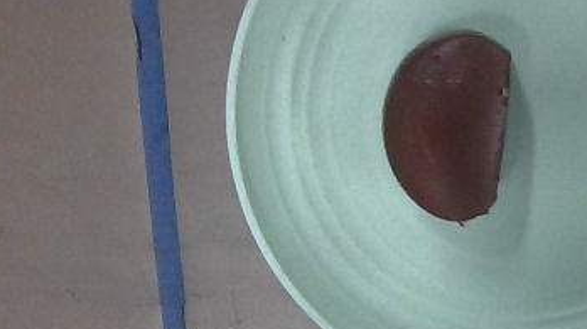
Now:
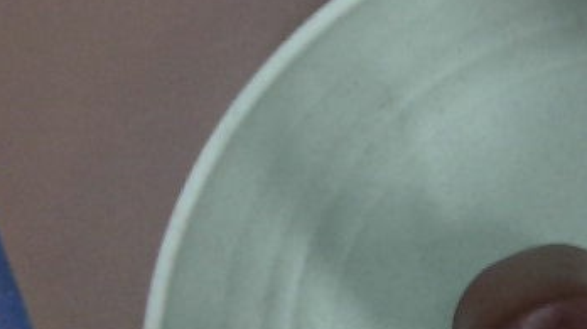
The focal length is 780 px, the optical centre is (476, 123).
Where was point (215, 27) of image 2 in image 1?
out of view
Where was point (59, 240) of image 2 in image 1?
out of view
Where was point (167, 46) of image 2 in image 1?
out of view
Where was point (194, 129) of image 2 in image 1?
out of view
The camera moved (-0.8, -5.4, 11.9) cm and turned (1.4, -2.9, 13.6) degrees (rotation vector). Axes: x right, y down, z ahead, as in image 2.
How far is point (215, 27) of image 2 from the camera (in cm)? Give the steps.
In image 1: out of view, so can't triangulate
Estimated depth ≈ 16.5 cm
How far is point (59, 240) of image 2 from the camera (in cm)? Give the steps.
In image 1: out of view, so can't triangulate
Estimated depth ≈ 17.4 cm
